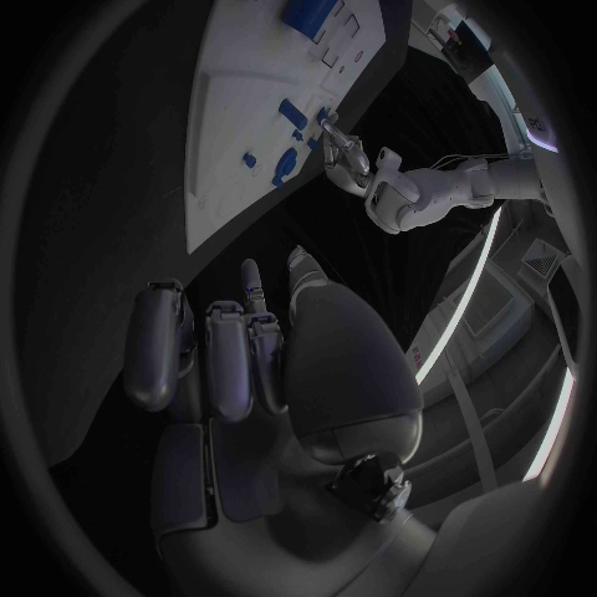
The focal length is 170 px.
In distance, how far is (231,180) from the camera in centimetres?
21.7

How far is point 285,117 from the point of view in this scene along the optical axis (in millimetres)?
178

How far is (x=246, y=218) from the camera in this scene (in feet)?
1.271

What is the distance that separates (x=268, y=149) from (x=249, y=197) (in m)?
0.107

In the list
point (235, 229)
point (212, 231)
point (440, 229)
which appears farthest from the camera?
point (440, 229)

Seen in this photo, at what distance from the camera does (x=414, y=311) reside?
1028 mm

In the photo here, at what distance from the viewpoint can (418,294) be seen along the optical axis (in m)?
0.994

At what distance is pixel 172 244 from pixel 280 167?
0.787 feet

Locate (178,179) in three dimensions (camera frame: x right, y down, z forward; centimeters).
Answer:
(-12.6, -10.3, 13.9)

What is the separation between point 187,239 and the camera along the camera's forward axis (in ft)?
0.713

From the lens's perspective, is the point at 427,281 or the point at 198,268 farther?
the point at 427,281

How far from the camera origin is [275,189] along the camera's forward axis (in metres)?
0.420

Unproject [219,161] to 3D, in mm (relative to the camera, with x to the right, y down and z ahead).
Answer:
(-81, -119, 148)

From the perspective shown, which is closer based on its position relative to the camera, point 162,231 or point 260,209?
point 162,231

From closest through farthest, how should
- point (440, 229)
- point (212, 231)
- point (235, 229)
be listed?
1. point (212, 231)
2. point (235, 229)
3. point (440, 229)

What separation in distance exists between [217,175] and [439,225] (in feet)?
4.522

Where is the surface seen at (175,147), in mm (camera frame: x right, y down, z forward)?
(-111, -114, 109)

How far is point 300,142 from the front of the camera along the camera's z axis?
311mm

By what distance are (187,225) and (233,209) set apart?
10.7 centimetres

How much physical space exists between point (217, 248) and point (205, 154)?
0.242 meters

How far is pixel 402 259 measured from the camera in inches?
36.10

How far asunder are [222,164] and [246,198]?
5.83 inches
